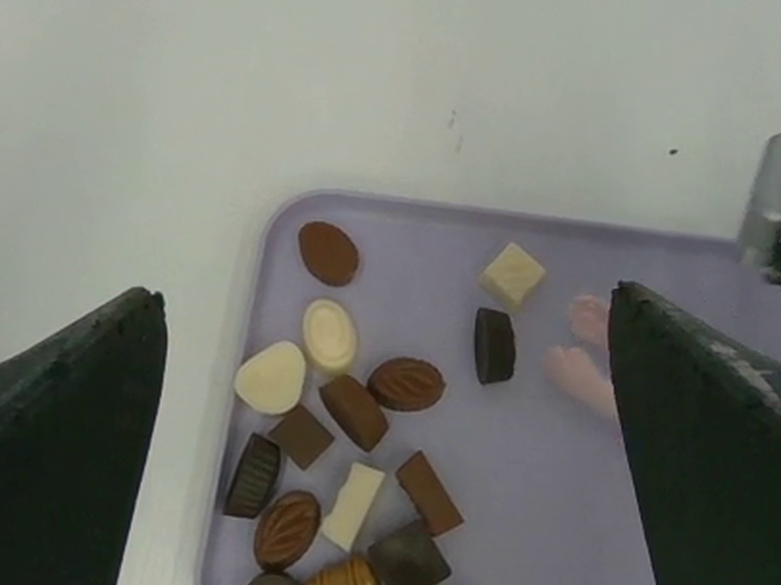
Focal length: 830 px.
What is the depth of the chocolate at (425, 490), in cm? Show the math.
Physical span ≈ 3.4 cm
Edge pixels: (407, 460), (449, 529)
Span in pixels = √((449 - 407)² + (529 - 460)²) = 81 px
Depth = focal length · physical span / span in pixels = 830 · 3.4 / 81 = 34.8 cm
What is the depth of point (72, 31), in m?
0.484
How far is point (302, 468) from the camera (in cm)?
37.4
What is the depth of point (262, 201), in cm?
44.2
